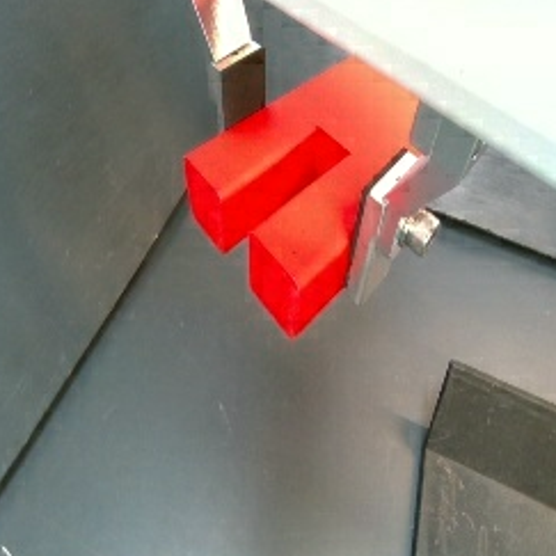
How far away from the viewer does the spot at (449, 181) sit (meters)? Approximately 0.104 m
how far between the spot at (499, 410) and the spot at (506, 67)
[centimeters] Approximately 17.4 cm
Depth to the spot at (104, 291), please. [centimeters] Approximately 23.0 cm
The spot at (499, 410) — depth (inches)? Approximately 7.5 in
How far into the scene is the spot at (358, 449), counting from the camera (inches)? Approximately 8.1 in
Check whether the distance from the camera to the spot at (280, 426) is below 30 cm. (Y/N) Y
